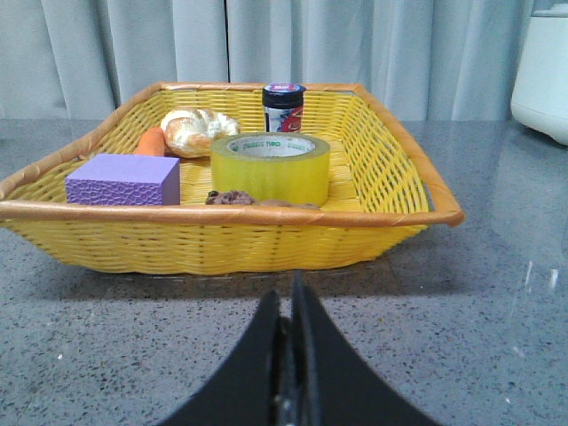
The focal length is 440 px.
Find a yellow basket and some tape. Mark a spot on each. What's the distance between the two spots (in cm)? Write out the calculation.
Yellow basket: pixel (266, 236), depth: about 26.1 cm
Tape: pixel (271, 166), depth: about 35.7 cm
Gap in the image plane: about 5.0 cm
Depth gap = 35.7 - 26.1 = 9.6 cm
Distance = sqrt(gap in the image plane^2 + depth gap^2) = sqrt(5.0^2 + 9.6^2) = 10.8 cm
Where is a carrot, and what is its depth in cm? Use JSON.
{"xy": [152, 142], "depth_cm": 45.0}
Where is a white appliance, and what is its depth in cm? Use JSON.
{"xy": [546, 76], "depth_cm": 59.0}
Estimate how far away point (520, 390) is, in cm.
21.4
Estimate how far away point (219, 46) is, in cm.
71.0
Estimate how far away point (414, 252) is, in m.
0.335
